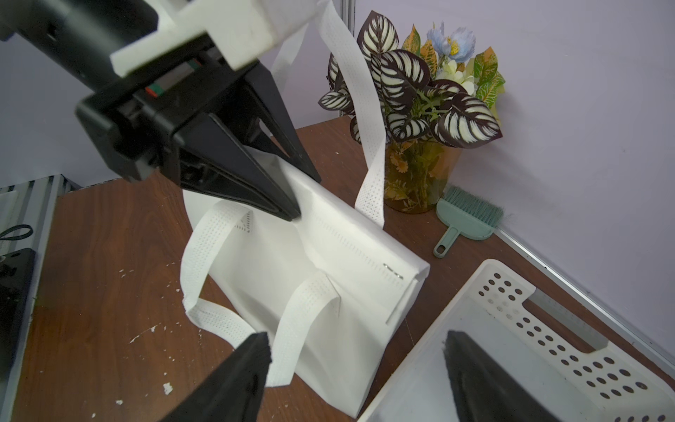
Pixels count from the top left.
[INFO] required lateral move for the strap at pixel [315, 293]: Left.
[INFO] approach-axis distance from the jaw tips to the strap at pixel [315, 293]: 6 centimetres.
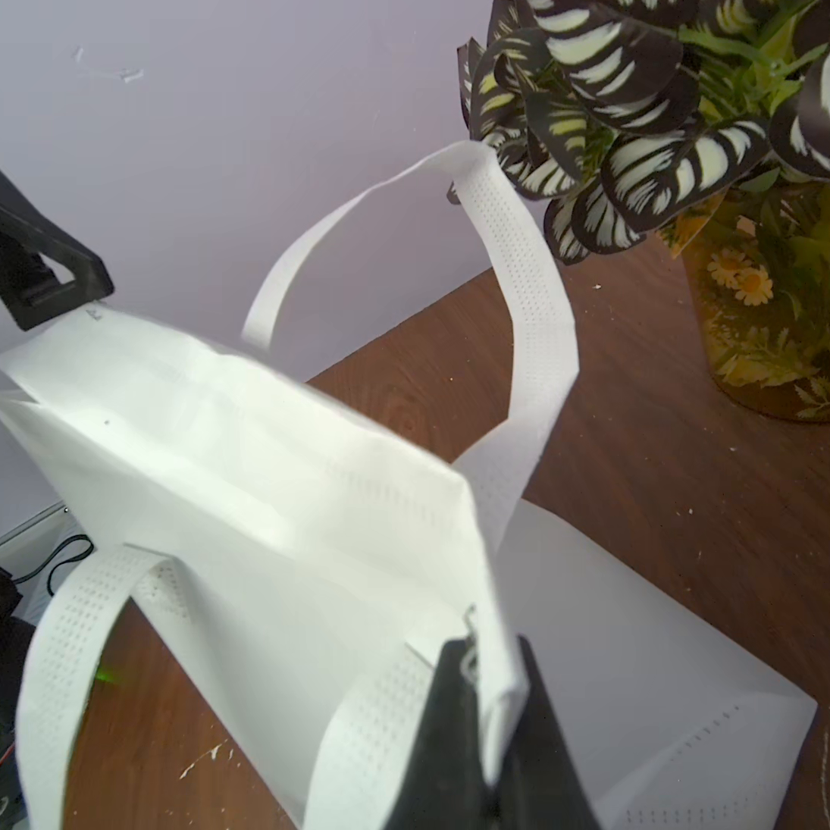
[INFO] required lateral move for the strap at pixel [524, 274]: Right.
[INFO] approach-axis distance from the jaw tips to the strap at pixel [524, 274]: 11 centimetres.
